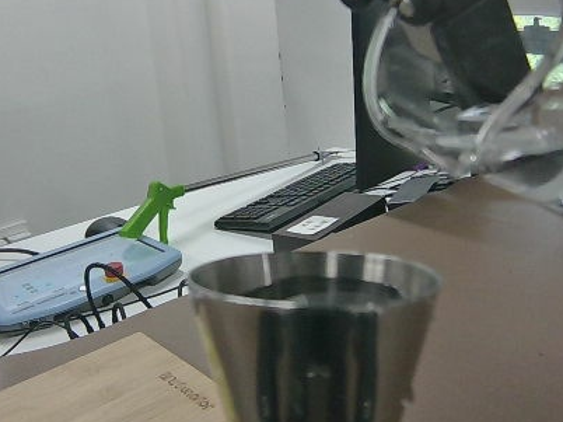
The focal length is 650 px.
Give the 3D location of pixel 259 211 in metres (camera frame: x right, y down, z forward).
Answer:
(-0.042, 0.000, 1.254)

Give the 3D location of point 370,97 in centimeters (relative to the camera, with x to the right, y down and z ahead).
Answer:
(2.0, -2.6, 15.0)

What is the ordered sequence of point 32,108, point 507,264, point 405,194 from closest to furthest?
point 507,264
point 405,194
point 32,108

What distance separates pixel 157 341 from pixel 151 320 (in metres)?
0.048

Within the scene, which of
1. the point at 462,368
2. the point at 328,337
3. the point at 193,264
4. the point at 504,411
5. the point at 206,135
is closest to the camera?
the point at 328,337

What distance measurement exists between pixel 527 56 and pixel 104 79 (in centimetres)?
270.1

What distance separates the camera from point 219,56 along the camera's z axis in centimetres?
258.0

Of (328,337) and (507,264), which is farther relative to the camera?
(507,264)

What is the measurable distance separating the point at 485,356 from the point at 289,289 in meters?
0.426

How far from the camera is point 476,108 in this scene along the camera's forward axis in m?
0.143

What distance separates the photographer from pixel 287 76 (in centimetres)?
241.5

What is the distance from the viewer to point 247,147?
8.609 feet

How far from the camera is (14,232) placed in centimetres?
253.9

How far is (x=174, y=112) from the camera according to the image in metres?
2.811

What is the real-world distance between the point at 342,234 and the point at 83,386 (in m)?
0.429

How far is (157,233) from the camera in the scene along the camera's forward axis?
1.217m

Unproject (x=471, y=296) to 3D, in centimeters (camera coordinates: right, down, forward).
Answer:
(19.2, 8.6, 67.6)

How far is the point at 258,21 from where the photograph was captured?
2403 mm

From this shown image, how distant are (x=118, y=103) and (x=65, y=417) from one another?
7.773 ft

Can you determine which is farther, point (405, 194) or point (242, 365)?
point (405, 194)

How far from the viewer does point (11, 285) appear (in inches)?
39.79

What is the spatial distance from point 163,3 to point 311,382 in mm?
2733

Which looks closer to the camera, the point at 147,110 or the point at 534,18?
the point at 534,18
